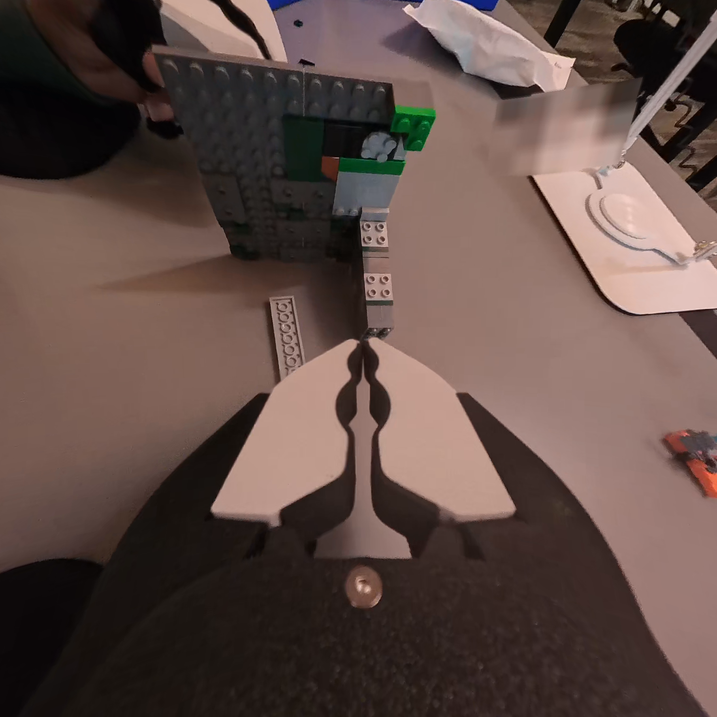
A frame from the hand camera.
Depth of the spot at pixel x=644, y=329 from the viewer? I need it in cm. 27.4 cm
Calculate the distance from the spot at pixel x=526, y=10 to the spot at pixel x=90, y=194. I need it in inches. 168.4 in
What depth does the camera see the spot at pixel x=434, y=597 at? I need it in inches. 1.9 in
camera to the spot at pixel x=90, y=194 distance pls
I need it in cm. 23.0 cm
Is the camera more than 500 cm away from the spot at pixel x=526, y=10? no
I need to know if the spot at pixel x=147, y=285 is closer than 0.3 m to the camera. yes
